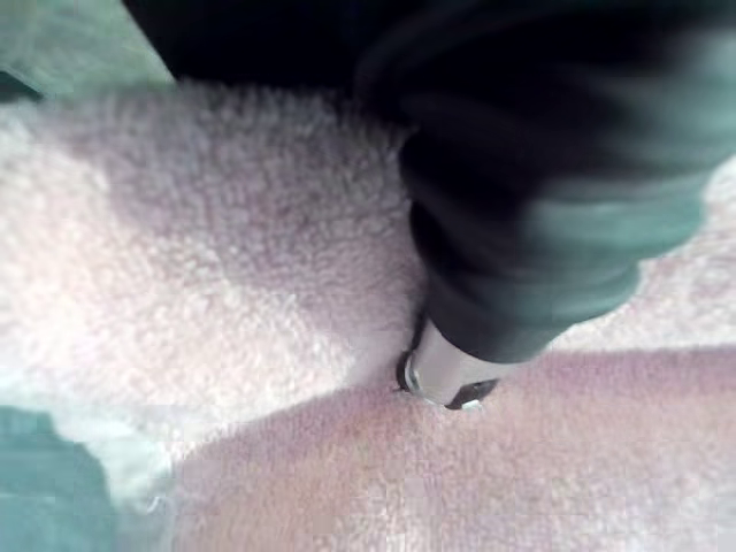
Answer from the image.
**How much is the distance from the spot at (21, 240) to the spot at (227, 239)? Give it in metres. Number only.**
0.048

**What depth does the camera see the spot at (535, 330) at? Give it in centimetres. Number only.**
7.1

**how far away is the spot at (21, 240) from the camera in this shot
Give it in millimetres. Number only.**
84

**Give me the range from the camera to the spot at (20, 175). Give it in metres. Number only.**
0.075

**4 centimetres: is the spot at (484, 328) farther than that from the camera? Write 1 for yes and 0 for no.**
1

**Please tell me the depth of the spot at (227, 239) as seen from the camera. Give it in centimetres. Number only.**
9.0

